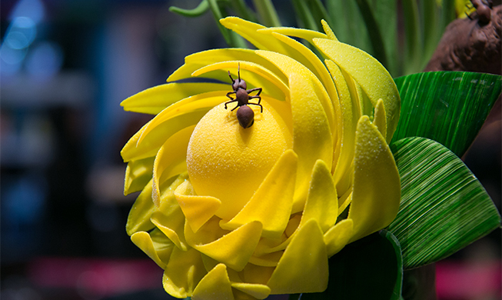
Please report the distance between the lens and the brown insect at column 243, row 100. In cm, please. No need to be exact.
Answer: around 32 cm
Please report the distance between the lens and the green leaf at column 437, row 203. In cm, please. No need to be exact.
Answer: around 31 cm
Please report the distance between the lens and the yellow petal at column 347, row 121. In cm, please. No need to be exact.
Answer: around 30 cm
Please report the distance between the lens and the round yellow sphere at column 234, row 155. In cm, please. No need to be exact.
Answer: around 31 cm
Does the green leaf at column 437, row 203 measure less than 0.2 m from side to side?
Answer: yes
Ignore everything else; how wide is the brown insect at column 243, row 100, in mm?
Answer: around 21 mm
